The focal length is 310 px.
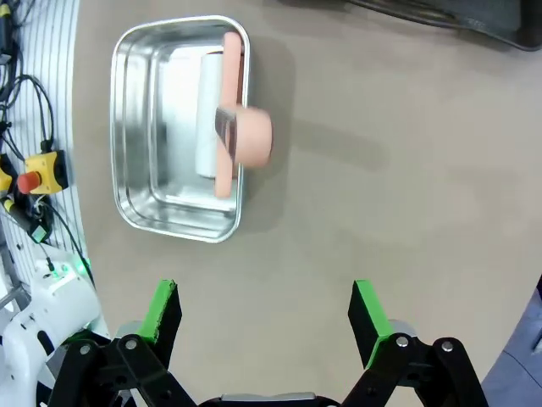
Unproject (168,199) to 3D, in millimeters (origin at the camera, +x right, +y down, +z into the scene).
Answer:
(-108, -10, 310)

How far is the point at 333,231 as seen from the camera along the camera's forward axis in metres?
0.294

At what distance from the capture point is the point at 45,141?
1.553 feet

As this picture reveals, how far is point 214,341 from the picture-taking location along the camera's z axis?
0.377 metres

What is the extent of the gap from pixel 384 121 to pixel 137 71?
0.762 ft

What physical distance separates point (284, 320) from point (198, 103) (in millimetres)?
251

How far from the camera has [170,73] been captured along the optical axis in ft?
0.890

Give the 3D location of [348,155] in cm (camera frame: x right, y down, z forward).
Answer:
(6.8, -4.8, 26.7)

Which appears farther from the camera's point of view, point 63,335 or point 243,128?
point 63,335

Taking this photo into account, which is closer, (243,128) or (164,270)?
(243,128)

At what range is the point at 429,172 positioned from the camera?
10.04 inches

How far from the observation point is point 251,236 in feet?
1.028

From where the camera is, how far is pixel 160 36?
237 mm

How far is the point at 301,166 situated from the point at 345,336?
204 millimetres

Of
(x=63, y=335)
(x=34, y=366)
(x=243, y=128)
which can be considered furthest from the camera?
(x=63, y=335)

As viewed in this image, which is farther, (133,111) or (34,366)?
(34,366)

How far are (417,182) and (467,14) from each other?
0.168 metres

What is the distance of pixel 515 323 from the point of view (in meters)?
0.283

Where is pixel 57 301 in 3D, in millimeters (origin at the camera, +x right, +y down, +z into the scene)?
(-449, 192, 512)

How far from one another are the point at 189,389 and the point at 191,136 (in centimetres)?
39.9

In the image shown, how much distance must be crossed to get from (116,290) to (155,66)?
11.80 inches

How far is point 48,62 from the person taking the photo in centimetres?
44.6

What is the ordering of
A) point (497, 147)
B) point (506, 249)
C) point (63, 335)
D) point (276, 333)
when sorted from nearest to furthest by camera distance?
point (497, 147), point (506, 249), point (276, 333), point (63, 335)
